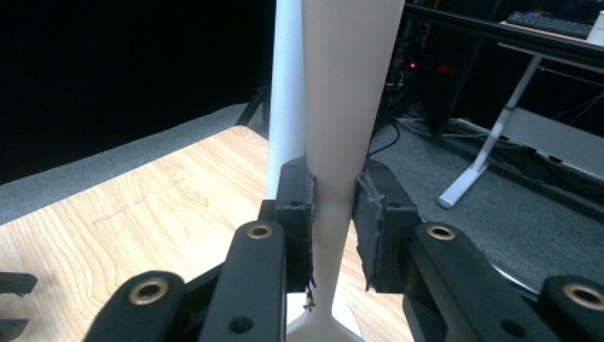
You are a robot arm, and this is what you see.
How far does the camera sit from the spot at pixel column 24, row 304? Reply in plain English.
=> Maybe 1.2 feet.
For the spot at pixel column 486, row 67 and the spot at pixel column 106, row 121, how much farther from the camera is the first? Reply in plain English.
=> Just about 1.6 feet.
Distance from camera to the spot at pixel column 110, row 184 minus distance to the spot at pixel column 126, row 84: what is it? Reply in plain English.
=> Just about -2.6 feet.
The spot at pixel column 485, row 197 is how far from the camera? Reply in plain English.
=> Somewhere near 5.0 feet.
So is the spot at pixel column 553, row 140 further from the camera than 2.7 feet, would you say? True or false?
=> true
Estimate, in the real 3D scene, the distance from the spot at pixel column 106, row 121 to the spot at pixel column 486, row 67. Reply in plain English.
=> Roughly 6.6 feet.
